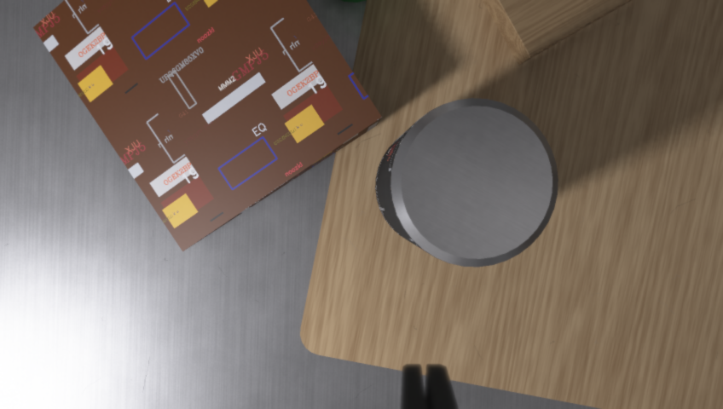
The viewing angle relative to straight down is 3 deg.
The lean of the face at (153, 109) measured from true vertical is 74 deg.
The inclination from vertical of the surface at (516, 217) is 90 deg.
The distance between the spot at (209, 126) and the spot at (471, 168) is 16 centimeters.
